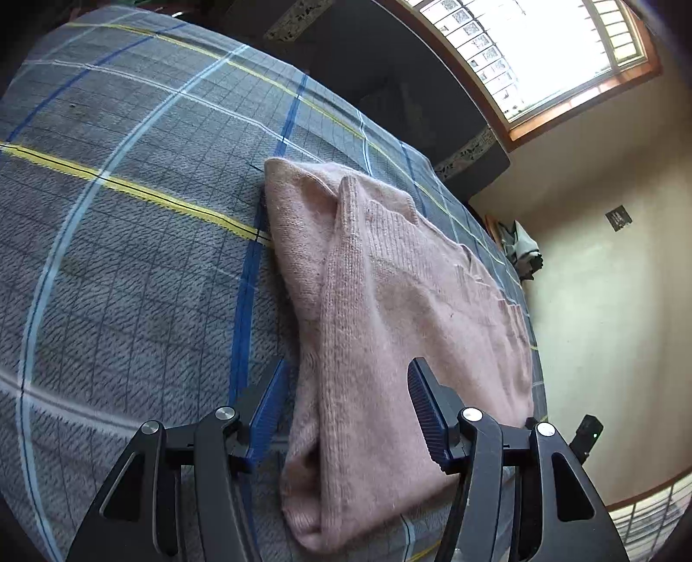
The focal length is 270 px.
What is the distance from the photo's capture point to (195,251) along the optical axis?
11.7 centimetres

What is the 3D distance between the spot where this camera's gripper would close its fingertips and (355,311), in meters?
0.029

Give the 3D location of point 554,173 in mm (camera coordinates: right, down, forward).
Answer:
(1481, -857, 1329)

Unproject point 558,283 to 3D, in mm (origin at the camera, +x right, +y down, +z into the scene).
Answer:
(1466, -64, 1425)

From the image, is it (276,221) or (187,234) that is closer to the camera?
(187,234)

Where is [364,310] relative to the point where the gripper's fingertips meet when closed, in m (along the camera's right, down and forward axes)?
(0.010, -0.025, 0.017)

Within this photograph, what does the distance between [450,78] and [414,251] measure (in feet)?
3.816

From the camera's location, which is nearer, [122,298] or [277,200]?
[122,298]

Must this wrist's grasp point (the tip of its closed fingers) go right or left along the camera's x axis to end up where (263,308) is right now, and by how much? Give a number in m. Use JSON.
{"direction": "left", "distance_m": 0.044}

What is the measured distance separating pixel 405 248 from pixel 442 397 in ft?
0.427

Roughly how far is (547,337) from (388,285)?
1815 millimetres

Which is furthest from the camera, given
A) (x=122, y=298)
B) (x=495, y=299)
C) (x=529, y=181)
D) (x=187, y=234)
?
(x=529, y=181)

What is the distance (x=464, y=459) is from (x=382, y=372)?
0.079 meters

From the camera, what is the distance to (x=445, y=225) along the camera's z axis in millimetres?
392

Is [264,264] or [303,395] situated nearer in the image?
[303,395]

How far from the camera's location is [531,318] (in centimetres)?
152.7

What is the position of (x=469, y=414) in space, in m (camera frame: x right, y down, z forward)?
(0.040, 0.040, 0.075)

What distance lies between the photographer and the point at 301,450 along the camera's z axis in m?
0.100

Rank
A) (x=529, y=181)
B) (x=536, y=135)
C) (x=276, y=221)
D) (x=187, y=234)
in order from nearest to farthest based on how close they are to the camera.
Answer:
(x=187, y=234) → (x=276, y=221) → (x=536, y=135) → (x=529, y=181)

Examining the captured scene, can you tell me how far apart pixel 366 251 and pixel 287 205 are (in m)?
0.055

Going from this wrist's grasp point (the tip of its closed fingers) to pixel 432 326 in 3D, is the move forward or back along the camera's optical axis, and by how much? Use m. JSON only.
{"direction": "forward", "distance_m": 0.065}

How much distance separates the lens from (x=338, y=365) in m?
0.125

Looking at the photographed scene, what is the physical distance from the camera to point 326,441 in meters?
0.102

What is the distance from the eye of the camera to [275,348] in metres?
0.131

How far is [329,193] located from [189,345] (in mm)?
125

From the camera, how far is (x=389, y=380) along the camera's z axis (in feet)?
0.473

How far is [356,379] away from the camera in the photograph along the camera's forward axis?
12.7cm
